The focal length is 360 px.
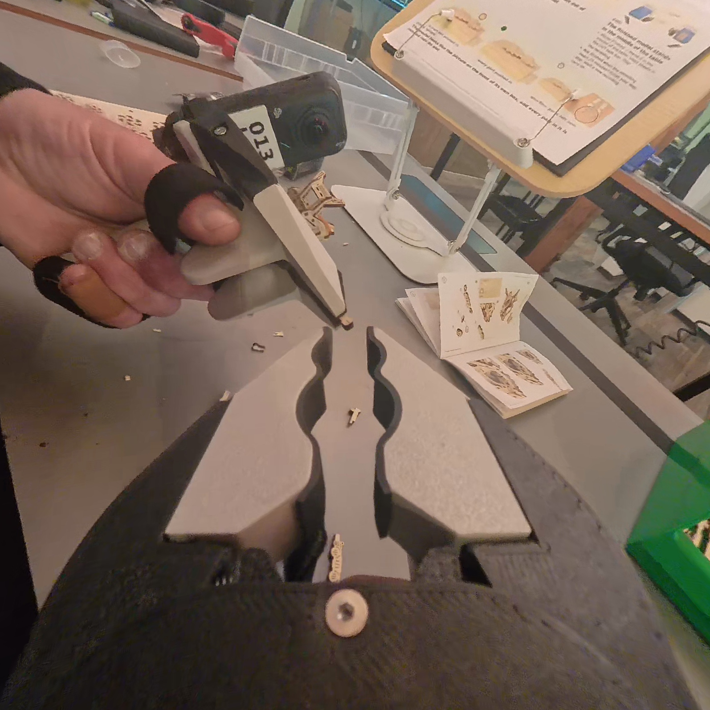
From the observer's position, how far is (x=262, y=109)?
222mm

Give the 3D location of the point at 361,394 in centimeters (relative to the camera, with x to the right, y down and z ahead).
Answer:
(0.6, 3.3, 29.9)

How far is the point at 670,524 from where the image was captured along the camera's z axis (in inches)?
10.89

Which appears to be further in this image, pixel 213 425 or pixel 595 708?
pixel 213 425

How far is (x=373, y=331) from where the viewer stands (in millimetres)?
130

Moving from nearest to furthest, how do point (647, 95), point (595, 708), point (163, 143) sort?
point (595, 708)
point (163, 143)
point (647, 95)

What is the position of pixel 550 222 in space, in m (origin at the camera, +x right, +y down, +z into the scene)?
(1.033, -0.704, 1.932)

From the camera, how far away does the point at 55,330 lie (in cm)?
22.6

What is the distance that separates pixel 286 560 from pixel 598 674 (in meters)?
0.18

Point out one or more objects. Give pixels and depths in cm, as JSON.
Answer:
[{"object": "open booklet", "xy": [488, 344], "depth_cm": 42.9}, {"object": "partly built wooden model", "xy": [314, 206], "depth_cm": 36.4}, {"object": "grey table", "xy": [76, 381], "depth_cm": 21.1}, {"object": "green bin", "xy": [706, 512], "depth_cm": 25.2}, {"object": "instruction sheet", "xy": [571, 44], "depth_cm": 40.7}]

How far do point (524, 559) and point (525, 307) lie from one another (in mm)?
562

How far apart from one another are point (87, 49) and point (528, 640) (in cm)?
77.1

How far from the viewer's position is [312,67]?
745mm

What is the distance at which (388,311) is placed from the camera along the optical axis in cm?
39.8

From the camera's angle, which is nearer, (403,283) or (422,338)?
(422,338)

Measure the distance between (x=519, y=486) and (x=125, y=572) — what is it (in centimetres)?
7.2

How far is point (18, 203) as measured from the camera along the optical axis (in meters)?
0.17

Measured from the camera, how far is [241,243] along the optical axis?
0.16 metres
